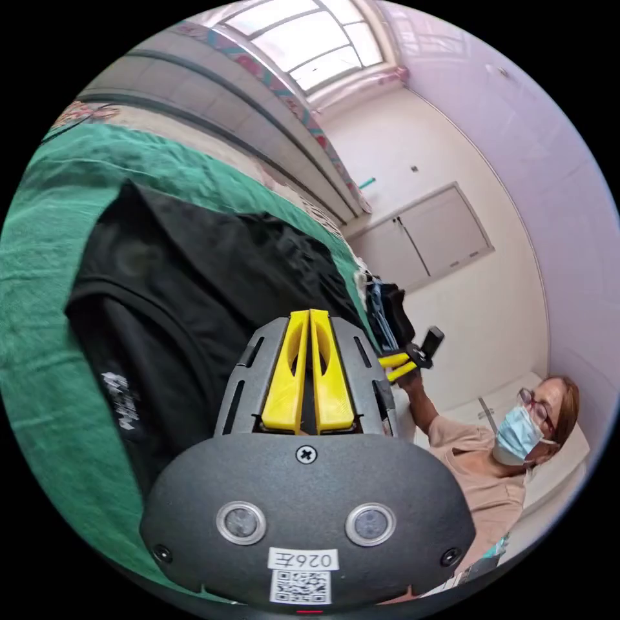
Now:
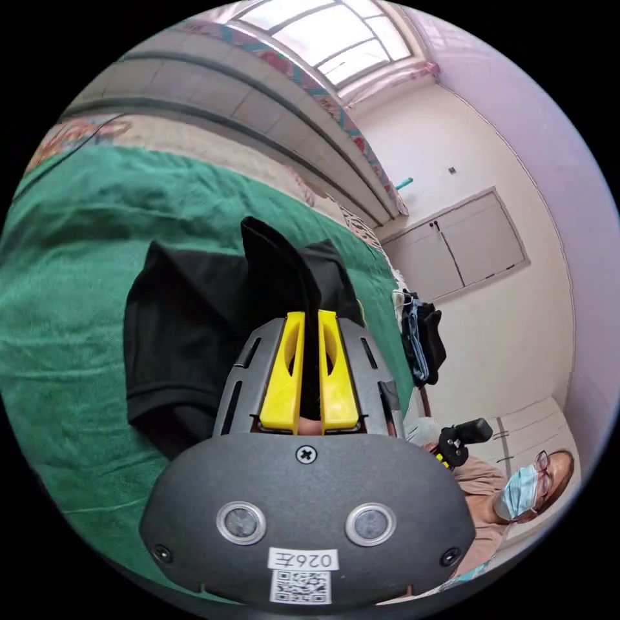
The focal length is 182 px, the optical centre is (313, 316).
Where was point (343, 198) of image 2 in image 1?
[305, 193]
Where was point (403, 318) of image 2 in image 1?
[367, 297]
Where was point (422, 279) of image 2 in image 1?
[386, 270]
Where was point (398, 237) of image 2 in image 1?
[361, 235]
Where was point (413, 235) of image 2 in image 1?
[376, 231]
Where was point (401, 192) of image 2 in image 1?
[364, 191]
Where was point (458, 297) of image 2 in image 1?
[423, 286]
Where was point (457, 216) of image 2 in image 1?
[419, 211]
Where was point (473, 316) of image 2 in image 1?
[441, 304]
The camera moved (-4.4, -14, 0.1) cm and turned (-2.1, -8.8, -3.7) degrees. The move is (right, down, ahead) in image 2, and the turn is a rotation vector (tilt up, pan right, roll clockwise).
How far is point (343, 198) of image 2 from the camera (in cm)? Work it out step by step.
Same point in image 1: (305, 193)
Lens distortion: too large to triangulate
Estimated depth ≈ 180.1 cm
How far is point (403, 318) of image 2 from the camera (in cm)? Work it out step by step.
Same point in image 1: (367, 297)
Lens distortion: too large to triangulate
Estimated depth ≈ 102.3 cm
